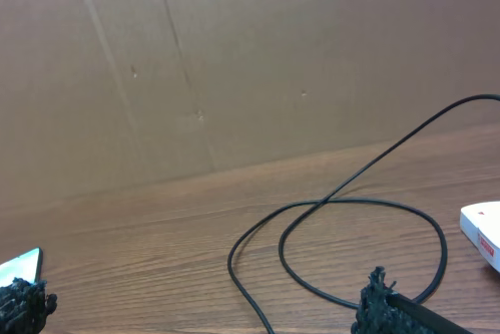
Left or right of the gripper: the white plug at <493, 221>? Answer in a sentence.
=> For the white plug at <493, 221>, it's right.
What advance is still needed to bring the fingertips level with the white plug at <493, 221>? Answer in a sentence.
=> It's 7.2 inches.
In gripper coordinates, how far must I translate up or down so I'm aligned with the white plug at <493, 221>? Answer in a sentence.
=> It's 3.4 inches down.
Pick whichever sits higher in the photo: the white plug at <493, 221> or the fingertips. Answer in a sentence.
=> The white plug at <493, 221> is higher in the photo.
